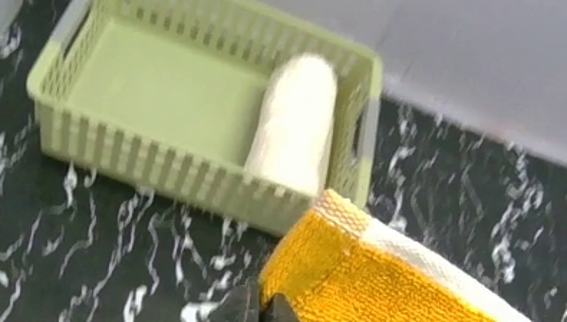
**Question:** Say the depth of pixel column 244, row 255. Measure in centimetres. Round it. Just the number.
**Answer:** 56

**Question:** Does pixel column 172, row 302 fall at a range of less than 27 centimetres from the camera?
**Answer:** no

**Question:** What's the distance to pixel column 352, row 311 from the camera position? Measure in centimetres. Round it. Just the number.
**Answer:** 15

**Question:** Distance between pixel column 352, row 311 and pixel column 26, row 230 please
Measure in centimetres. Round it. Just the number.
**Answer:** 42

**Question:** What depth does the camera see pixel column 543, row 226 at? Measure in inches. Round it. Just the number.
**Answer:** 28

